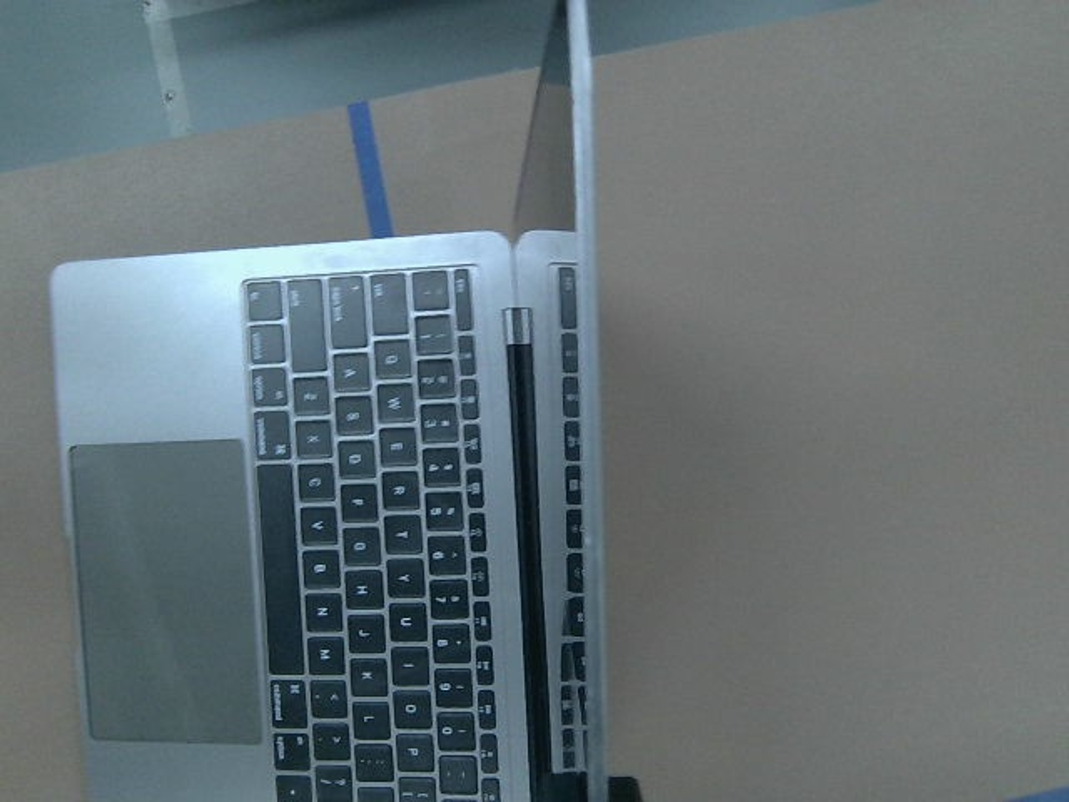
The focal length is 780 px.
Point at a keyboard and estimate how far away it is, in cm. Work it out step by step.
Location: (385, 680)
Edge pixels: (262, 545), (487, 533)
Apparent size = √((487 - 262)² + (545 - 533)²) = 225 px
True size ≈ 9.9 cm
Depth = focal length × true size / apparent size = 780 × 9.9 / 225 = 34.3 cm
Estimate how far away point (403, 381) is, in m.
0.337
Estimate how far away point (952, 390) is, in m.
0.363
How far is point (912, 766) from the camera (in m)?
0.365
